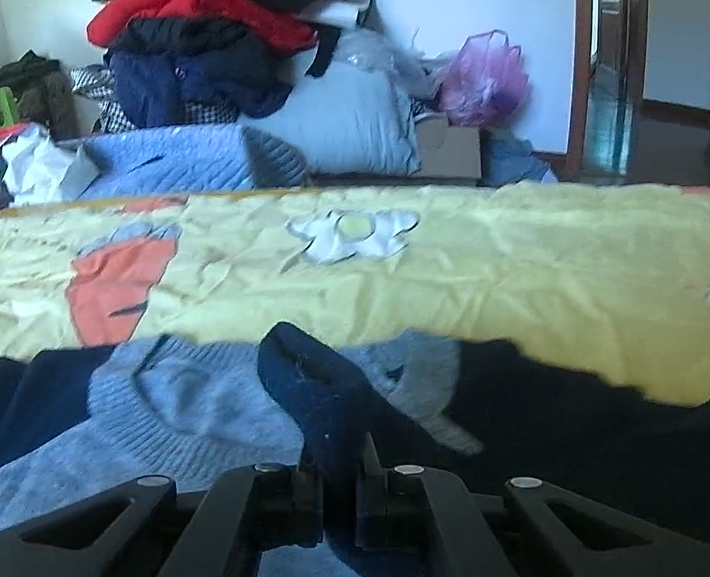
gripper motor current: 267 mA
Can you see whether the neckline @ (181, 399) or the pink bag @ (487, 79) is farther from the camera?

I'd go with the pink bag.

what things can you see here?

a gripper, a grey and dark knitted top, a yellow patterned cover, a heap of clothes, a light blue pillow-like thing, a blue quilted item, a cardboard box, a pinkish plastic bag and a doorway.

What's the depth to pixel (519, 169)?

1.94 m, roughly.

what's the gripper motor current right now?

267 mA

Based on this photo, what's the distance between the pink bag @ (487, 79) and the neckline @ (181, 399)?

Roughly 1.71 m.

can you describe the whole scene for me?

a black two-jaw gripper is pinching a bit of dark fabric above a grey and dark knitted top, which is lying on a yellow cover with a white flower shape and orange patches. behind that there's a pile of clothes, a light blue pillow-like thing, a blue quilted item and a pinkish-purple plastic bag against a pale wall. a doorway with a brown frame is off to the right.

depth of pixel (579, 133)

2.05 m.

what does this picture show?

a gripper holding a dark piece of clothing over a yellow patterned cover in a cluttered room.

